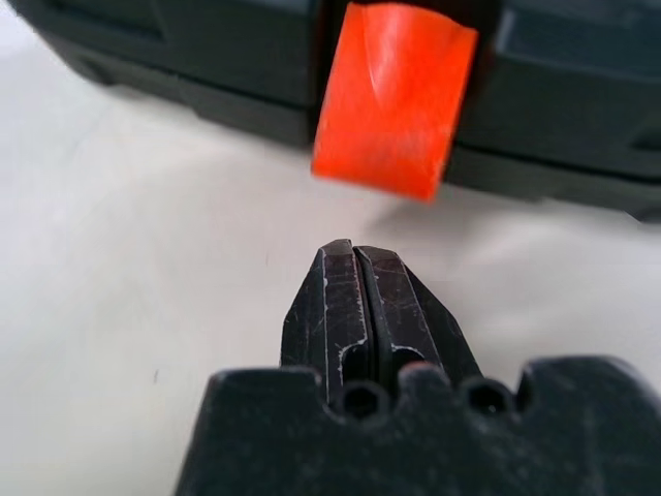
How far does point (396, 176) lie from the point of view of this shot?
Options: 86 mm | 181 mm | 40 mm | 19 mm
86 mm
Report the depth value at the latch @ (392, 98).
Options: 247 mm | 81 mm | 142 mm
81 mm
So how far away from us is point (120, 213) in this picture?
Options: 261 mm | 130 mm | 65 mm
130 mm
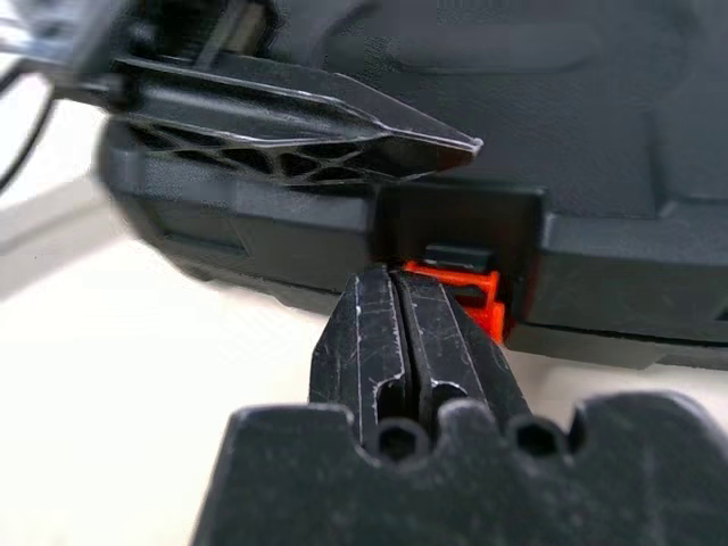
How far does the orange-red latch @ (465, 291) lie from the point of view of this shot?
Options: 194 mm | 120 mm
120 mm
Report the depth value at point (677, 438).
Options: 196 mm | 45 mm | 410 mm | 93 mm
45 mm
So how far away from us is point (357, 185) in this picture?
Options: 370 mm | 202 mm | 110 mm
110 mm
